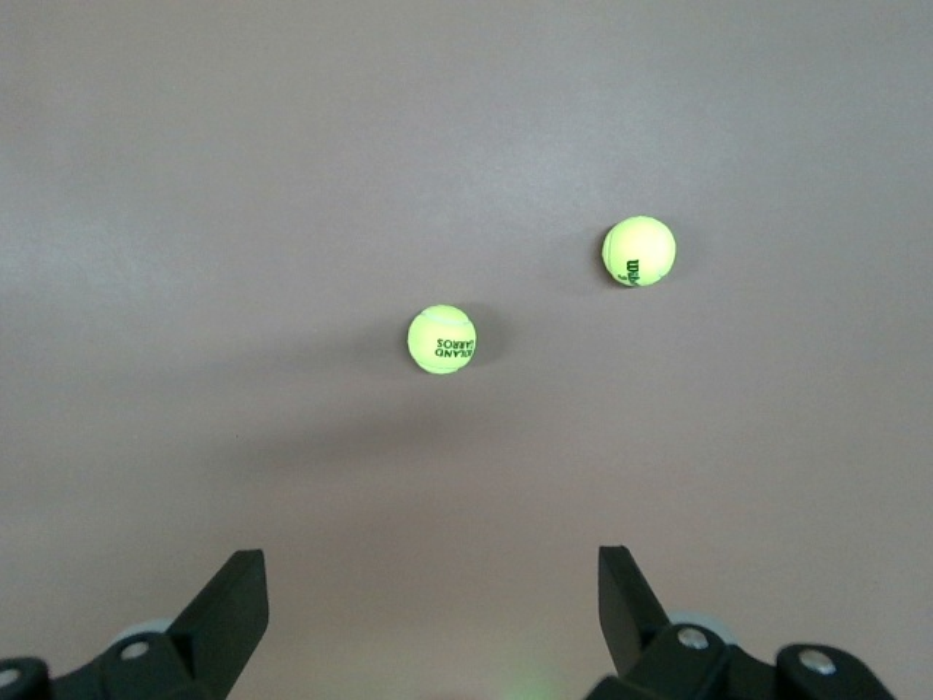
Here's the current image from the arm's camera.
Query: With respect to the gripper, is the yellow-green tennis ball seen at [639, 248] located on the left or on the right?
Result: Looks like right.
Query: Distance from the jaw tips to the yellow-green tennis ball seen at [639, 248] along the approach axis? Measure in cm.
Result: Around 37 centimetres to go.
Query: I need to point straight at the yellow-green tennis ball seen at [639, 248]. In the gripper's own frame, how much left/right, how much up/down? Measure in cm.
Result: The gripper should go 17 centimetres right and 11 centimetres up.
